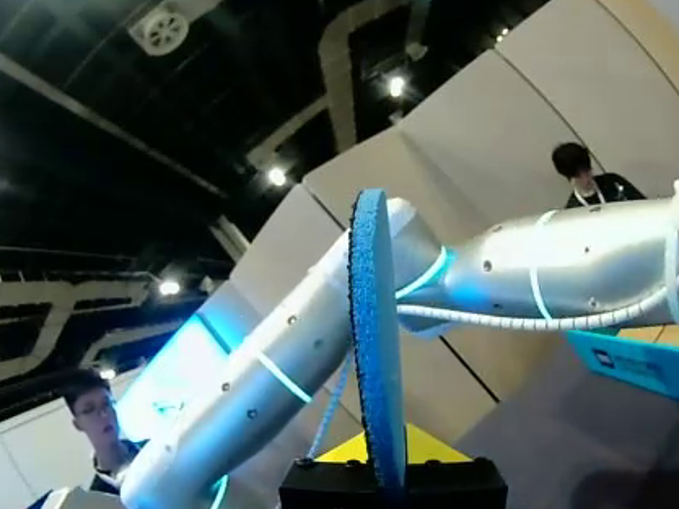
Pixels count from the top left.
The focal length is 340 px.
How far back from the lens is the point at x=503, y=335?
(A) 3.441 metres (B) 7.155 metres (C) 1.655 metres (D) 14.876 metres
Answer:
C
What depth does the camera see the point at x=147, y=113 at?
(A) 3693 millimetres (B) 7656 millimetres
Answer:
A
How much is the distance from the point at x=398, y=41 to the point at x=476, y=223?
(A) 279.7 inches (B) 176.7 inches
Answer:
B
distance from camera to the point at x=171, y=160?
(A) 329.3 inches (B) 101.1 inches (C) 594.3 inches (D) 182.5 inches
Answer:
D
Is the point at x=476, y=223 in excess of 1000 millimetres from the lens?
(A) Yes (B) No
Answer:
A
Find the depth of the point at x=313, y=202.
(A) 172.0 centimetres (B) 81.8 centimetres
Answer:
A
